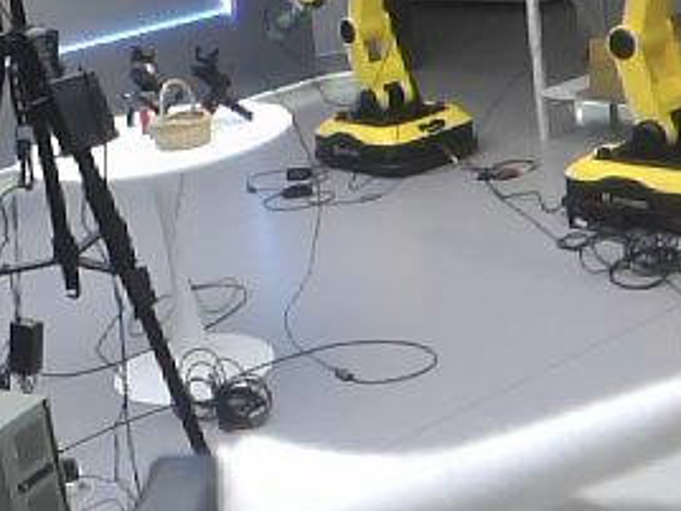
Depth difference? the surface at (359,151) vs. the surface at (133,146). Round it.
It's 7 feet deeper.
Depth difference? the surface at (595,120) vs. the surface at (397,316). Round it.
It's 5 feet deeper.
Depth difference? the surface at (257,1) vs. the surface at (644,90). Round it.
It's 7 feet deeper.
What's the distance to the surface at (570,41) from the camera position? Round it.
It's 20 feet away.
